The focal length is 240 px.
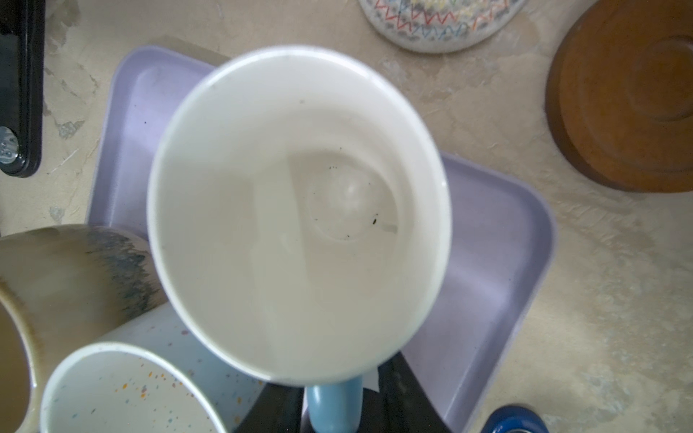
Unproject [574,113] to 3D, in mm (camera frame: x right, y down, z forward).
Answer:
(127, -51, 133)

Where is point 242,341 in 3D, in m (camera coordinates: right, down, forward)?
(-0.031, 0.037, 0.075)

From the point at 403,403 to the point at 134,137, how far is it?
0.786 feet

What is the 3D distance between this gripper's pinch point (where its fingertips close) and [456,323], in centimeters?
10.2

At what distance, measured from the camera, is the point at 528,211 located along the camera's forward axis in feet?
0.472

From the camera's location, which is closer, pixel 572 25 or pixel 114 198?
pixel 572 25

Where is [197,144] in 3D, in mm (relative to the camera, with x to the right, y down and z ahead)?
(-43, -19, 72)

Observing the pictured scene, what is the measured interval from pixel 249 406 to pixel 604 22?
9.53 inches

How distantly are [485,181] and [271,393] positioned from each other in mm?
147

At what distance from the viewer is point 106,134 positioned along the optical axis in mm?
181

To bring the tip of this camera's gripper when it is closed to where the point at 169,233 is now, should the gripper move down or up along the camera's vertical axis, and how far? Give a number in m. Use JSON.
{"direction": "up", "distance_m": 0.045}

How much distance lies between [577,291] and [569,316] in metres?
0.016

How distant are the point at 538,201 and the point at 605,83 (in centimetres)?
6.7

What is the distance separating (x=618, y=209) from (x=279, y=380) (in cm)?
19.9

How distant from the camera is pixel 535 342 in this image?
0.156 metres

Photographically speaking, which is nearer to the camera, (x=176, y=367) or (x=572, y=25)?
(x=176, y=367)

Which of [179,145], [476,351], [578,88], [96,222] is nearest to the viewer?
[179,145]

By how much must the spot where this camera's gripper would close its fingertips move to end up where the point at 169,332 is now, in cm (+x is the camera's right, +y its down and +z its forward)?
(-6.7, -0.6, 0.2)

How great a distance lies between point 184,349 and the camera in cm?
9.2

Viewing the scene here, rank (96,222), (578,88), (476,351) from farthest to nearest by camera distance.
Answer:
(96,222)
(476,351)
(578,88)

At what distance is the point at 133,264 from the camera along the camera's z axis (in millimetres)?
148

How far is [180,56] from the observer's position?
166 millimetres

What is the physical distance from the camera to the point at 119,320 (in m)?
0.130

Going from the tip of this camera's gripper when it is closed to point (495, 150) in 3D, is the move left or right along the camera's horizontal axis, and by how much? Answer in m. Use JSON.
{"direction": "right", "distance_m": 0.096}

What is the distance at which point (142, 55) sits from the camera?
0.565 feet

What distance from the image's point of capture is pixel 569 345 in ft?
0.503

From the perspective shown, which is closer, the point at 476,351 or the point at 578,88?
the point at 578,88
